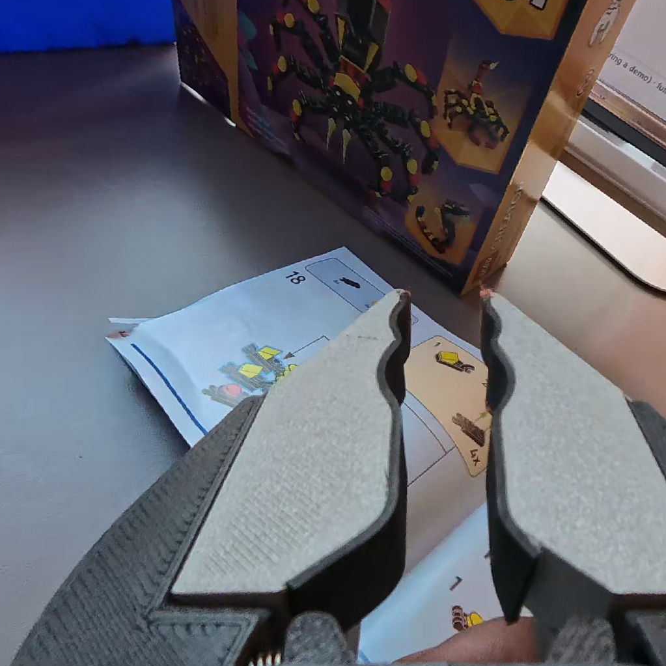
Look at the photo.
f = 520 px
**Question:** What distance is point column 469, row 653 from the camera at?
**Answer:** 0.142 meters.

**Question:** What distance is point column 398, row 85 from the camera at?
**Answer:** 0.201 meters.

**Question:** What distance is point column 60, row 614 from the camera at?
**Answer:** 0.068 meters.

